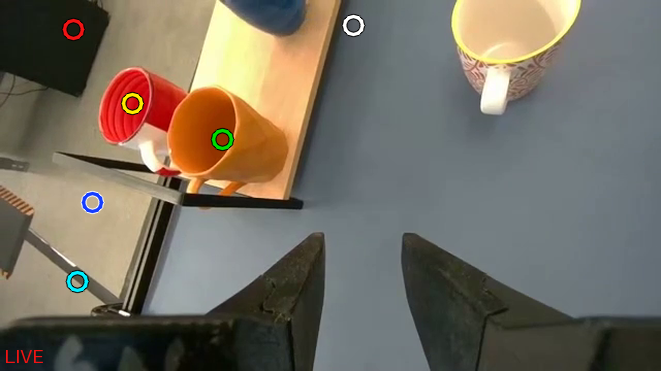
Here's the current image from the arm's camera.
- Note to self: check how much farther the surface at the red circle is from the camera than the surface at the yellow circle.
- Subtracting the depth of the surface at the yellow circle from that of the surface at the red circle gives 1.80 meters.
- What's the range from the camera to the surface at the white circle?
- The surface at the white circle has a depth from the camera of 0.41 meters.
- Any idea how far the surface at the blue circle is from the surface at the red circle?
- A straight line from the surface at the blue circle to the surface at the red circle would be 1.16 meters long.
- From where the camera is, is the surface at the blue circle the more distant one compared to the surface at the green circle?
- yes
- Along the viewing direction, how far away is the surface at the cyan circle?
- The surface at the cyan circle has a depth from the camera of 2.04 meters.
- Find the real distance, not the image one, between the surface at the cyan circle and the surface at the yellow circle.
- The surface at the yellow circle lies at a distance from the surface at the cyan circle of about 2.24 meters.
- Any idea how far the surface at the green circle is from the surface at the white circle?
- The direct distance between the surface at the green circle and the surface at the white circle works out to 0.21 meters.
